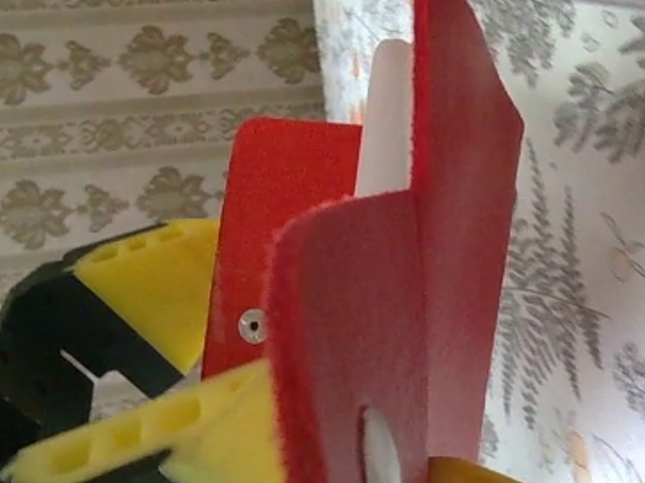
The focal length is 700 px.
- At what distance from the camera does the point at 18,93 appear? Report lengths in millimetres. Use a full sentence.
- The camera is separated from the point at 18,93 by 706 millimetres.
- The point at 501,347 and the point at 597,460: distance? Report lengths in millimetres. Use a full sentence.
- From the point at 501,347 to the point at 597,460 it is 72 millimetres.
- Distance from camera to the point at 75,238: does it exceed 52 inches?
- no
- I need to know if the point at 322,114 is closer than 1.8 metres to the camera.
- yes
